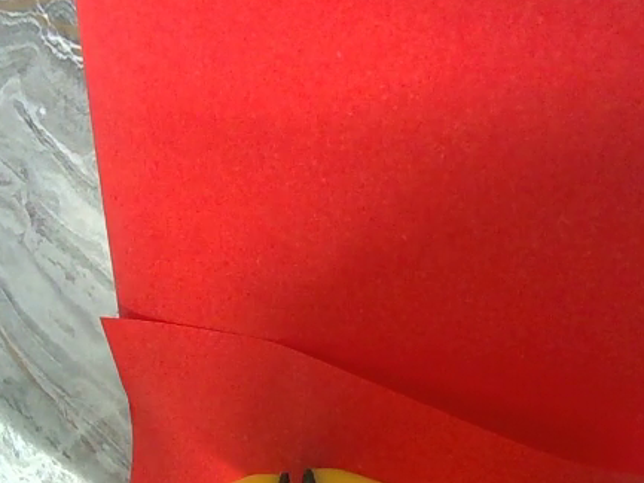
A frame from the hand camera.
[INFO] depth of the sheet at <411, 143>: 0.07 m
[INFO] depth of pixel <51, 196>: 0.11 m
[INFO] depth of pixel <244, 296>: 0.09 m
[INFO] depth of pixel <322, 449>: 0.09 m
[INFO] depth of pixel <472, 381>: 0.07 m
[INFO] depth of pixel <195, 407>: 0.10 m
